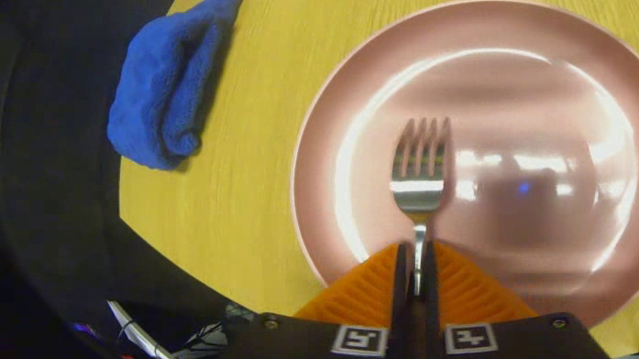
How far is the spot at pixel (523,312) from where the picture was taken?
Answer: The depth is 73 mm.
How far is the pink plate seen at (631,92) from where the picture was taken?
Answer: The depth is 75 mm.
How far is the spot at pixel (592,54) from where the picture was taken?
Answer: The depth is 85 mm.
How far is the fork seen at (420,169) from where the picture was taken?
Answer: The depth is 131 mm.
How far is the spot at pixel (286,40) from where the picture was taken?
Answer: The depth is 210 mm.
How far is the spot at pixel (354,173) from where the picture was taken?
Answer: The depth is 160 mm.
